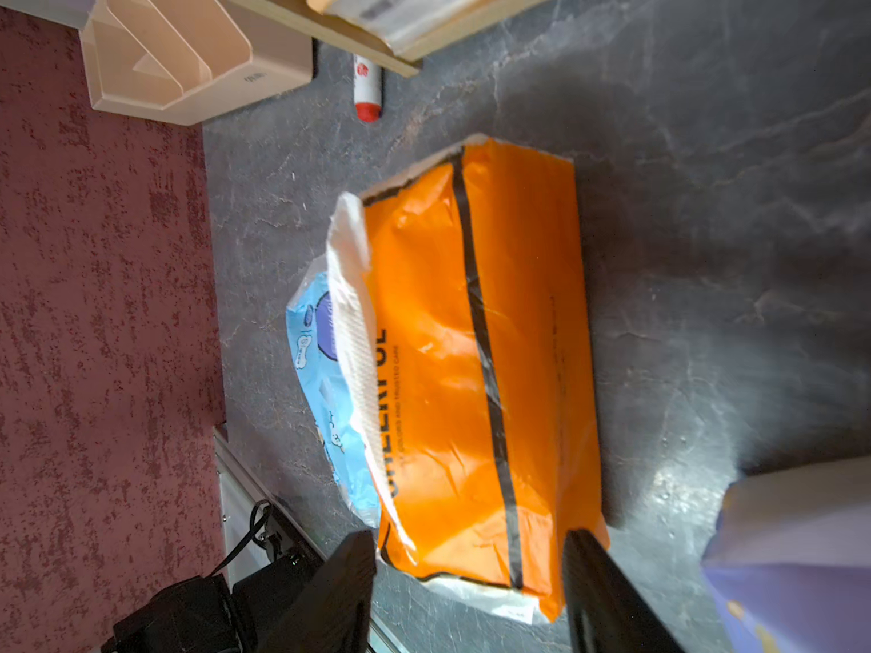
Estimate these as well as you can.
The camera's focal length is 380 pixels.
The light blue pack at [311, 332] stays put; to reach it, must the orange pack at [455, 267] move farther from the camera or closer to it?
a: closer
b: farther
b
Looking at this image, is the gripper to the left of the light blue pack at [311, 332]?
a: No
b: Yes
a
If the robot picked up the light blue pack at [311, 332], would it need to carry it left or right to reach the orange pack at [455, 267]?
a: right
b: left
a
